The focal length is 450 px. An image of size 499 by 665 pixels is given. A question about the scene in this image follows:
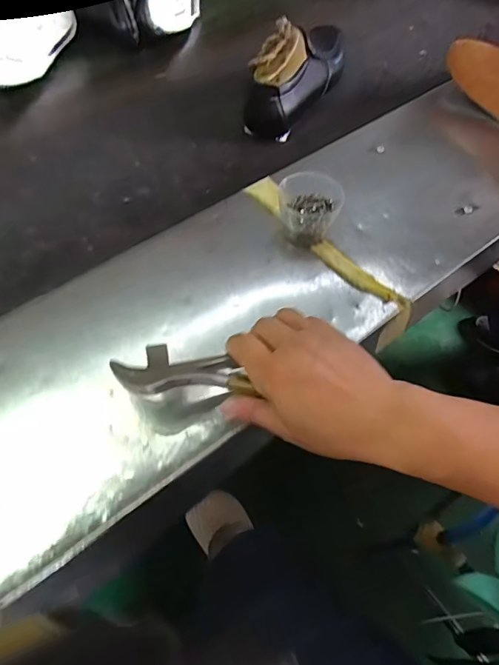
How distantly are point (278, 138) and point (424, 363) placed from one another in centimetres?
78.9

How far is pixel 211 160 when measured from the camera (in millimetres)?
599

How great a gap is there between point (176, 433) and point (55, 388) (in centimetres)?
11.5

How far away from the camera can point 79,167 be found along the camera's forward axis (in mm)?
593

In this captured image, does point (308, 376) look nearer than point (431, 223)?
Yes

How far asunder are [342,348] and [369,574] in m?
0.719

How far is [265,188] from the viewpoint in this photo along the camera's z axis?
0.507m

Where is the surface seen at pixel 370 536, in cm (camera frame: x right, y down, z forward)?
(23.3, 39.3, 86.5)

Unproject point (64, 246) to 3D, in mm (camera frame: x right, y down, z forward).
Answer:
(-214, -100, 519)

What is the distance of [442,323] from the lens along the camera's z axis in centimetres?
124.8

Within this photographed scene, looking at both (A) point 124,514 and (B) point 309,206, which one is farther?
(B) point 309,206

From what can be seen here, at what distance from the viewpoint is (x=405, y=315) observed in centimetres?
43.0

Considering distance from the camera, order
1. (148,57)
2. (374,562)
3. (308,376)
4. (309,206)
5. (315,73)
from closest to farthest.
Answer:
(308,376) → (309,206) → (315,73) → (148,57) → (374,562)

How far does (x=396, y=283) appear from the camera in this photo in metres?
0.436

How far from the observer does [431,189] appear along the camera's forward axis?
1.713 feet

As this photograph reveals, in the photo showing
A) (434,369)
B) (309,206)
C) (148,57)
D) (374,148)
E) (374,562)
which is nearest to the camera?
(309,206)

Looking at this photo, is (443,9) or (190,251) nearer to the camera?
(190,251)

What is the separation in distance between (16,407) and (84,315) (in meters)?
0.101

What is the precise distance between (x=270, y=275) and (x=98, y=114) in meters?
0.427

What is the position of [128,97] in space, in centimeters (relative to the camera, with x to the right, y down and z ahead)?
(-18.6, -36.1, 68.9)

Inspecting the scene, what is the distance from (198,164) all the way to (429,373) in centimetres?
86.9

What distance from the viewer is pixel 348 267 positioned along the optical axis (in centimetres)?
44.4

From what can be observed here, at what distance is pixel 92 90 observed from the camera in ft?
2.300
